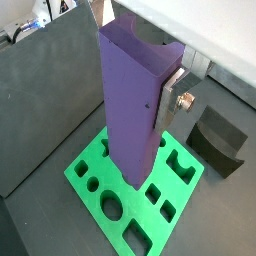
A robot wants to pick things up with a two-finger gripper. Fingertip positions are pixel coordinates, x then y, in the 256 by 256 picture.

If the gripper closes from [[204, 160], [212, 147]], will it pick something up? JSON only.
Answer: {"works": true}

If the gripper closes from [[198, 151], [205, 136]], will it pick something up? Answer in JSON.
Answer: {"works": true}

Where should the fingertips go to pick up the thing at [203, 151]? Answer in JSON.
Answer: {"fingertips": [[217, 144], [227, 179]]}

